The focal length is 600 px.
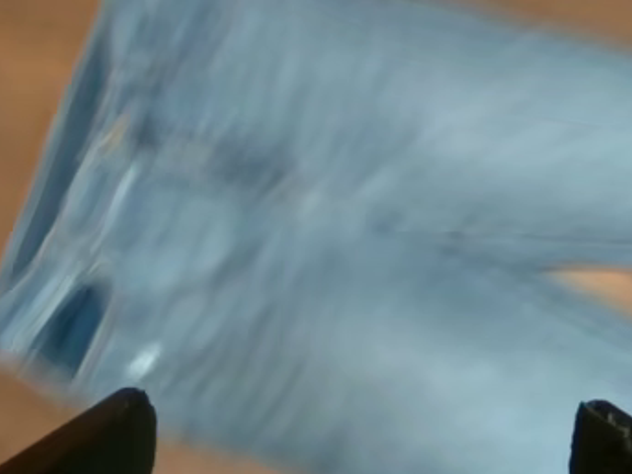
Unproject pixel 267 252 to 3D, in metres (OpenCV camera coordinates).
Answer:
(-0.039, 0.012, 0.503)

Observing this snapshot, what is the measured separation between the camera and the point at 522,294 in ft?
1.600

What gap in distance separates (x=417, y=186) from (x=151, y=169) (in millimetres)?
228

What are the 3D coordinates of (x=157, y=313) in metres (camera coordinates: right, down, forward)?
(-0.127, 0.061, 0.499)

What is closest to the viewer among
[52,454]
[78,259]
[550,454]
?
[52,454]

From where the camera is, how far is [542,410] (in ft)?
1.549

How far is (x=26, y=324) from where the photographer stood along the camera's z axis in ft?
1.650

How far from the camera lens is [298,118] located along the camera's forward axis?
0.521 metres

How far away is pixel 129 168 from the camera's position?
0.521 m

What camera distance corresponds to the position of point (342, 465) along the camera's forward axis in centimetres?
47.3

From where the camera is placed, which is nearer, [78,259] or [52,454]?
[52,454]

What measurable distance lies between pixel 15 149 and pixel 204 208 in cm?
17.1

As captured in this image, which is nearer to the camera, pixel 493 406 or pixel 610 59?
pixel 493 406

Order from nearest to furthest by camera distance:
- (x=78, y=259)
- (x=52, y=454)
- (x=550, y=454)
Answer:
(x=52, y=454) < (x=550, y=454) < (x=78, y=259)

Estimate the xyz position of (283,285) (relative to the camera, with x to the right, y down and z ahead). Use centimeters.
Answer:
(-2.5, 3.9, 49.8)

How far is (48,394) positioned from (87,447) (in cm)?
46.1

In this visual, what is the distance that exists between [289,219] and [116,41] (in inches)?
8.88

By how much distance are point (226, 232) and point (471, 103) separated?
0.789 ft

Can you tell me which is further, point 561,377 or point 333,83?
point 333,83

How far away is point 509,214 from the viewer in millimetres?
499

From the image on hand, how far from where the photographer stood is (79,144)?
0.526 metres

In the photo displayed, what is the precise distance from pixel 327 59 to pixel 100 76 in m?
0.201

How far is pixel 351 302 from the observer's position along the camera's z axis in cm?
49.3
